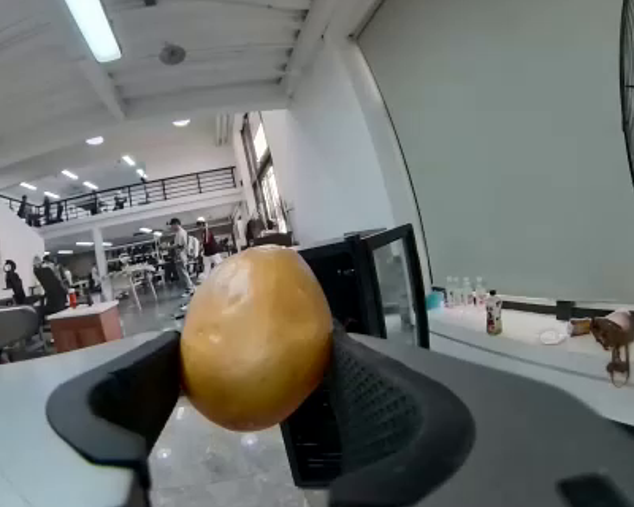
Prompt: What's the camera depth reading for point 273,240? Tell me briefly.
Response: Point 273,240 lies at roughly 2.98m from the camera.

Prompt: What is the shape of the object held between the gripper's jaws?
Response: The held object has a rounded, egg-like shape.

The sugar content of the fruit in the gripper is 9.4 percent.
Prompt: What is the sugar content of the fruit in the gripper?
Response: The sugar content of the fruit in the gripper is 9.4 percent.

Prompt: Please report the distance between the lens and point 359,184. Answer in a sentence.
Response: The distance from the camera to point 359,184 comes out to 2.08m.

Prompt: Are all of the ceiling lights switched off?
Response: No, they are lit.

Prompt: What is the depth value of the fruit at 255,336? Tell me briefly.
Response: The fruit at 255,336 sits 0.08m from the camera.

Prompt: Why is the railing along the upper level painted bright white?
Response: The railing along the upper level is not bright white; it is dark in colour.

